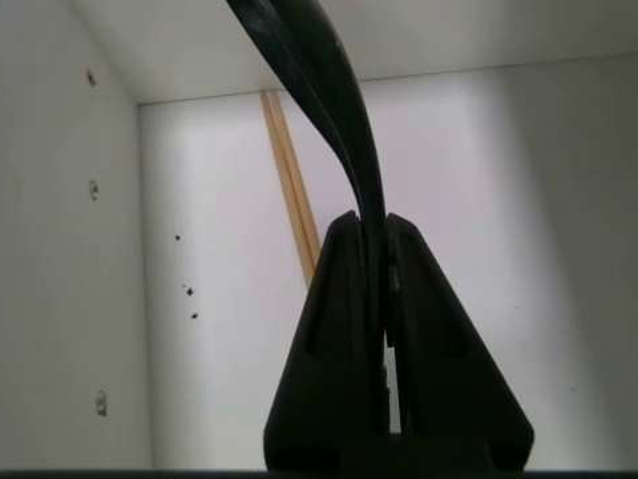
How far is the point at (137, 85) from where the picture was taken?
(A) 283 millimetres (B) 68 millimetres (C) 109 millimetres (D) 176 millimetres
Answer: (A)
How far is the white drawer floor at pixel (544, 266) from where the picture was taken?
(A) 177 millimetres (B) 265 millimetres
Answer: (B)
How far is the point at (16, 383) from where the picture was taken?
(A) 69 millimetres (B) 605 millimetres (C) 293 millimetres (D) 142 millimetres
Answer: (D)
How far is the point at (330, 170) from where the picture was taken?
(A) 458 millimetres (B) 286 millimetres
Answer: (B)
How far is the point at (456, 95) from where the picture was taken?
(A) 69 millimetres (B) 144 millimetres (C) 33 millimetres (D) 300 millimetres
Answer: (D)
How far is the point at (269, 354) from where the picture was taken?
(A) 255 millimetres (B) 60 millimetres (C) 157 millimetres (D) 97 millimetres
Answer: (A)
